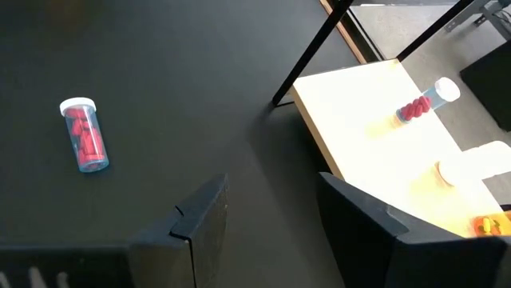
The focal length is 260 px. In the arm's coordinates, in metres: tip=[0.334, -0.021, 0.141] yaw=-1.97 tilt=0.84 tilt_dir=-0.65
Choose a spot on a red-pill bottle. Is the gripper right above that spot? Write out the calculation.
Red-pill bottle: pixel (77, 107)
Spot straight below the gripper: (220, 231)
Error right in the picture ≈ -0.136 m
Error up in the picture ≈ 0.093 m
Picture right, in the arm's axes = (cos(yaw), sin(yaw)) = (cos(-1.97), sin(-1.97)) = (-0.389, -0.921)
Picture up, in the arm's axes = (-sin(yaw), cos(yaw)) = (0.921, -0.389)
Move = error right × picture right + error up × picture up = -0.136 × (-0.389, -0.921) + 0.093 × (0.921, -0.389) = (0.139, 0.089) m
Goal = tip + move = (0.334, -0.021) + (0.139, 0.089) = (0.473, 0.068) m
Distance to move = √(0.139² + 0.089²) = 0.165 m
Lined up (within 0.02 m)? 0.165 ≥ 0.02, so no
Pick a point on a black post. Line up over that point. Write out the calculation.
Black post: pixel (304, 58)
Spot straight below the gripper: (220, 231)
Error right in the picture ≈ 0.059 m
Error up in the picture ≈ 0.153 m
Picture right, in the arm's axes = (cos(yaw), sin(yaw)) = (cos(-1.97), sin(-1.97)) = (-0.389, -0.921)
Picture up, in the arm's axes = (-sin(yaw), cos(yaw)) = (0.921, -0.389)
Move = error right × picture right + error up × picture up = 0.059 × (-0.389, -0.921) + 0.153 × (0.921, -0.389) = (0.118, -0.114) m
Goal = tip + move = (0.334, -0.021) + (0.118, -0.114) = (0.452, -0.135) m
Distance to move = √(0.118² + (-0.114)²) = 0.164 m
Already lined up (within 0.02 m)? 0.164 ≥ 0.02, so no
